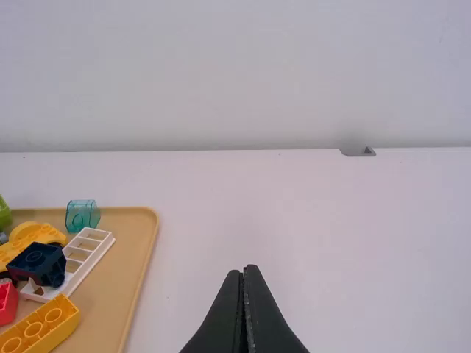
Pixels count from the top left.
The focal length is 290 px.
Operator: To centre the dark blue block @ (40, 262) in the next shot, should the wrist yaw right or left?
Robot: left
Operator: To put the wooden tray @ (105, 298) at the image centre by turning the camera, should the camera turn left or right?
Robot: left
